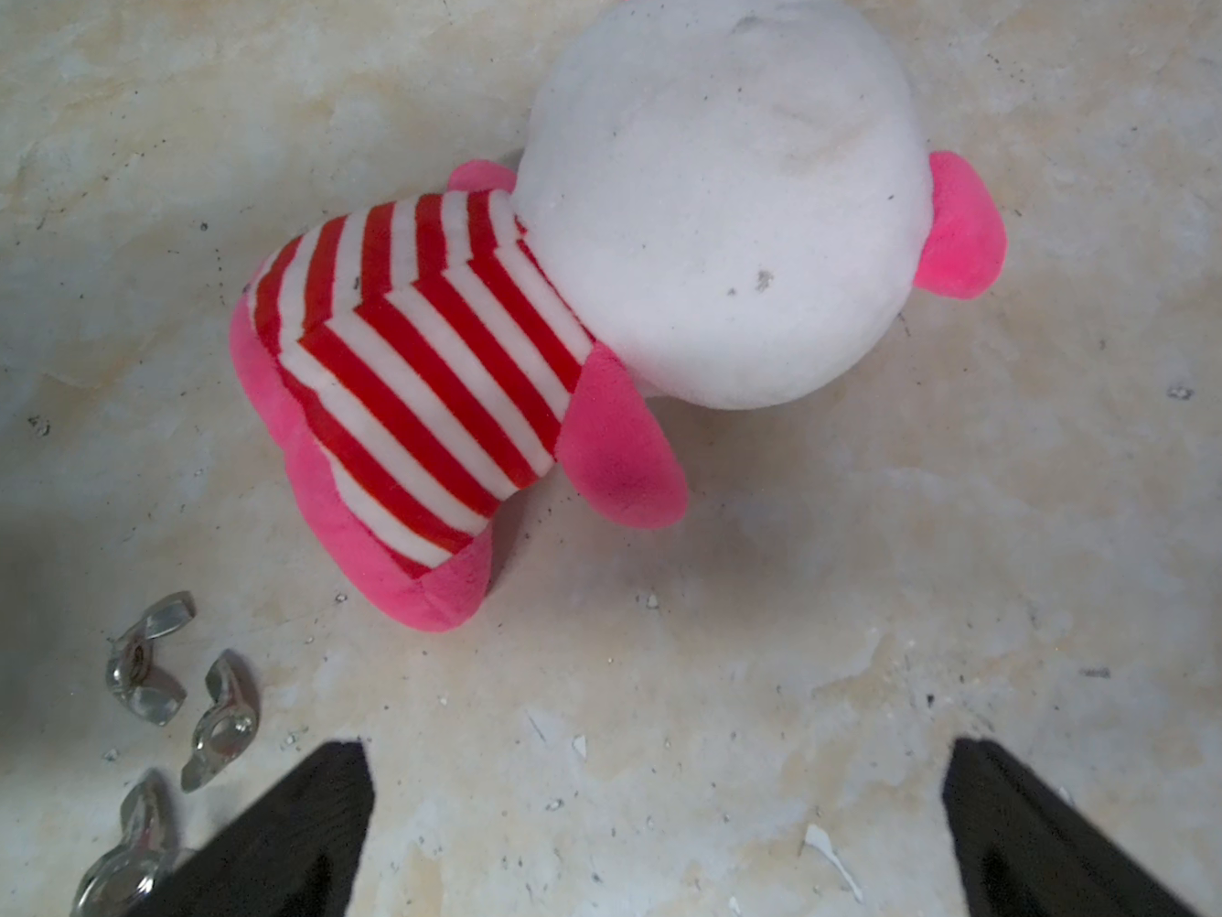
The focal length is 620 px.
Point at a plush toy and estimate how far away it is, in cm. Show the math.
Location: (706, 242)
Endpoints: (299, 506), (896, 61)
Size in the image = √((896 - 299)² + (506 - 61)²) = 745 px
Physical size ≈ 17.0 cm
Distance = focal length × physical size / size in the image = 620 × 17.0 / 745 = 14.1 cm
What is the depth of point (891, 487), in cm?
19.1
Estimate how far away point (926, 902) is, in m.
0.16
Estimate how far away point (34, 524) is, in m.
0.21
